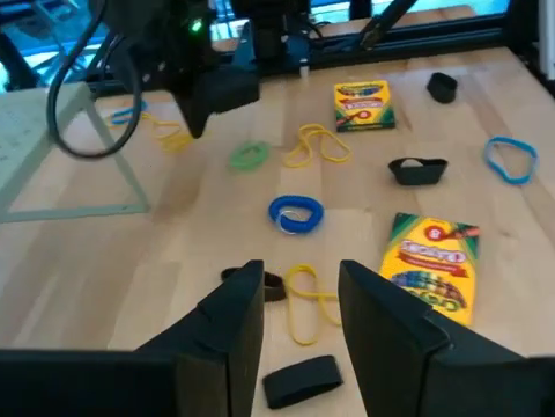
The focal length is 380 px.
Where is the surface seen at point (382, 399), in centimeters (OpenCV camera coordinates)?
(2.1, 3.9, 7.6)

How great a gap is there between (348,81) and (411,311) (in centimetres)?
53.1

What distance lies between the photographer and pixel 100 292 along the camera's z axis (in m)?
0.352

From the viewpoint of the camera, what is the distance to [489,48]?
1.853 ft

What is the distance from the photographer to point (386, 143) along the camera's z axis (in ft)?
1.461

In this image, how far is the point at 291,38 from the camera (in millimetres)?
616

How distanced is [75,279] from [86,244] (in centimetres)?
4.5

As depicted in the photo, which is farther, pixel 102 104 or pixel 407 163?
pixel 102 104

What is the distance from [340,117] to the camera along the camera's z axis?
47.9 centimetres

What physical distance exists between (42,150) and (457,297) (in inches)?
12.89

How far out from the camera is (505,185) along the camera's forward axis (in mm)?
373

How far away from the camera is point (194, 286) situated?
0.341 meters

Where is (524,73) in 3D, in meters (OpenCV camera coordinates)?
(0.330, -0.180, 0.508)

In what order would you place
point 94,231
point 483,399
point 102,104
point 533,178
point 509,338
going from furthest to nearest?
point 102,104 > point 94,231 > point 533,178 > point 509,338 > point 483,399

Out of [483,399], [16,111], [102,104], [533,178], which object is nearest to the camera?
[483,399]

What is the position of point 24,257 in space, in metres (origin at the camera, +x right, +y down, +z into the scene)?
(-0.277, 0.054, 0.397)

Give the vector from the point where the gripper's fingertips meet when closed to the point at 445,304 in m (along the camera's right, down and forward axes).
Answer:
(0.121, 0.052, 0.176)

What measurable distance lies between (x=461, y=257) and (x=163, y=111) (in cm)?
46.2

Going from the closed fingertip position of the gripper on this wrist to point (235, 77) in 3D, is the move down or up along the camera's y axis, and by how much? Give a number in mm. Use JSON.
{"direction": "up", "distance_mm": 145}

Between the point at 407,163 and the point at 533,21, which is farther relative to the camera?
the point at 533,21

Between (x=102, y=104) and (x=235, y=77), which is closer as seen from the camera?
(x=235, y=77)

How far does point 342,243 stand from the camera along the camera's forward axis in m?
0.352

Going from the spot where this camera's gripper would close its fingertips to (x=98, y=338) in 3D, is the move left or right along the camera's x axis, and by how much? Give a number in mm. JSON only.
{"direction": "left", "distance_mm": 162}

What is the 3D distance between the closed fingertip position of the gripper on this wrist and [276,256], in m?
0.245

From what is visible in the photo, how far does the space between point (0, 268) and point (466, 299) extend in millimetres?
457

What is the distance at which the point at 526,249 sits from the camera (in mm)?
320

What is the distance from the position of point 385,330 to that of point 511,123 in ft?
1.503
